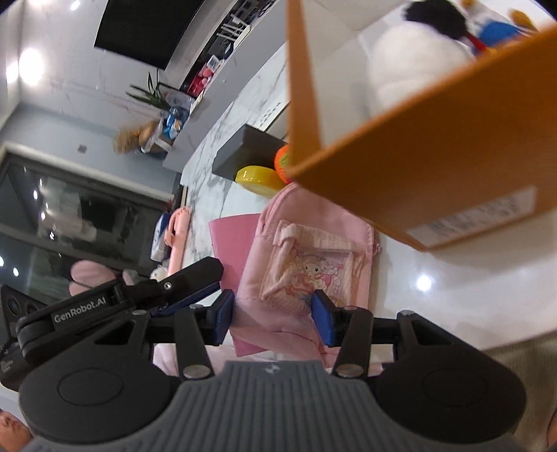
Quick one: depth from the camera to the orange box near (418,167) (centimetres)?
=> 7.2
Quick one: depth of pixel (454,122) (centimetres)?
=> 5.2
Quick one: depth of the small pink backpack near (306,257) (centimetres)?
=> 14.1
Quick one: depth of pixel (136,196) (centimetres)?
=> 253.0
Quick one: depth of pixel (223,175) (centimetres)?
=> 30.3
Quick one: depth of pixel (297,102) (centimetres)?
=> 9.1
